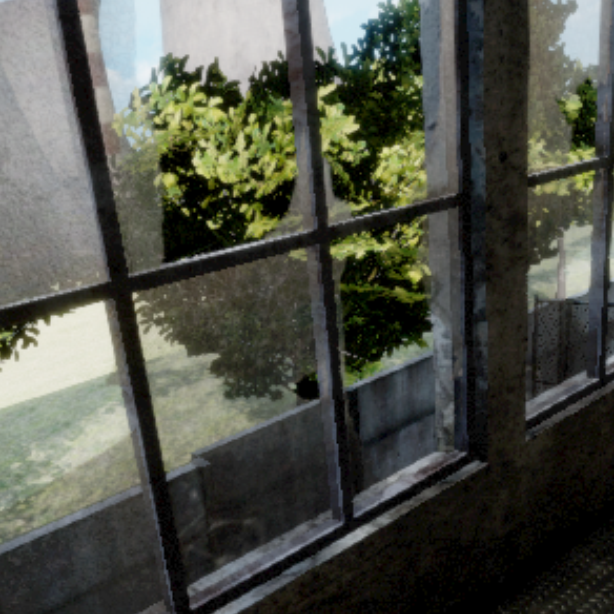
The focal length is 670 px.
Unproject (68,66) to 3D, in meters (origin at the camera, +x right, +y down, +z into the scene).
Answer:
(-0.70, -0.68, 1.98)

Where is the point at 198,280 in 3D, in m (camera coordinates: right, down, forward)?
(-1.87, -0.41, 11.48)

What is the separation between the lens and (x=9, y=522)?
47.8ft

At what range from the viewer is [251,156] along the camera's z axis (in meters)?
10.1

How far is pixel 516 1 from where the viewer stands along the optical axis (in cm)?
339

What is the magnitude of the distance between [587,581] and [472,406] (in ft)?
4.61

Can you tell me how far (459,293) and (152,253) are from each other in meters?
10.3

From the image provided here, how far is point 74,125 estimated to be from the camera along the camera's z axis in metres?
2.03

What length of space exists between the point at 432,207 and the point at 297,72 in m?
0.91

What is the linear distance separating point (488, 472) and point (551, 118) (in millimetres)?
11171

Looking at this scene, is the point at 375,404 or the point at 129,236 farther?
the point at 129,236

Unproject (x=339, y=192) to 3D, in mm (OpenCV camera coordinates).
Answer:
(374, -1586, 10536)

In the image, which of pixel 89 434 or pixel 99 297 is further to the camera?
pixel 89 434

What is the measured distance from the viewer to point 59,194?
70.2 m

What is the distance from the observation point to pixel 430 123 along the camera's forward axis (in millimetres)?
3489

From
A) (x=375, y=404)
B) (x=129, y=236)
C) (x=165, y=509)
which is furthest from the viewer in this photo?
(x=129, y=236)

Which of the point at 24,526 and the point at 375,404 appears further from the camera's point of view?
the point at 24,526

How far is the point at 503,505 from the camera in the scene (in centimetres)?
377

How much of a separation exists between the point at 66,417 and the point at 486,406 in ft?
68.6

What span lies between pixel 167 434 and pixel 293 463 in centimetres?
1098

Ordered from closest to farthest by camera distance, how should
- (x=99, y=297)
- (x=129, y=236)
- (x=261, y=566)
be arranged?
(x=99, y=297)
(x=261, y=566)
(x=129, y=236)

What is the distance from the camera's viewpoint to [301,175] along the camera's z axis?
2.73 m

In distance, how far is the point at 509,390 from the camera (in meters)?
3.69
